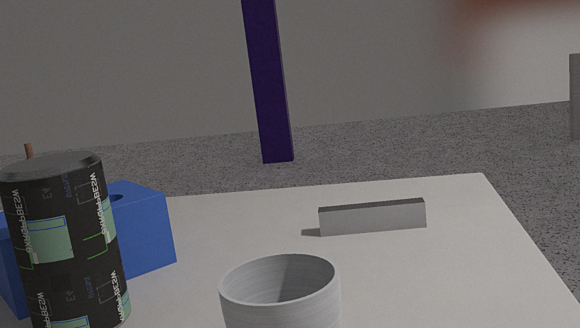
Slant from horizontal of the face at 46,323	90°
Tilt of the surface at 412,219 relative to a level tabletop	90°
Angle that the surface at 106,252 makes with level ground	90°
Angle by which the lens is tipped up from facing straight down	77°
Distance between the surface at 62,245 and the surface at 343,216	25 cm
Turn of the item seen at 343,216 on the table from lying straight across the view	4°
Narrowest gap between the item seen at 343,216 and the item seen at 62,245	18 cm
